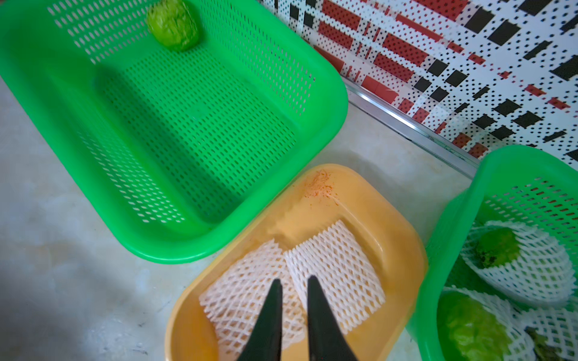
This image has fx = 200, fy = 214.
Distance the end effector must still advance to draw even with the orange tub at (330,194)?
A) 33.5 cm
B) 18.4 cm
B
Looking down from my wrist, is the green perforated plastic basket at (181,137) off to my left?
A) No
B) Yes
B
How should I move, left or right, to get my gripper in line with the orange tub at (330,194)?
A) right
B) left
A
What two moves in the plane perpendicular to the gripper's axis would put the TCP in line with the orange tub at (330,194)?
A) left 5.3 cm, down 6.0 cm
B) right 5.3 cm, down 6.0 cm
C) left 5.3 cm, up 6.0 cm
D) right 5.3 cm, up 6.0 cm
B
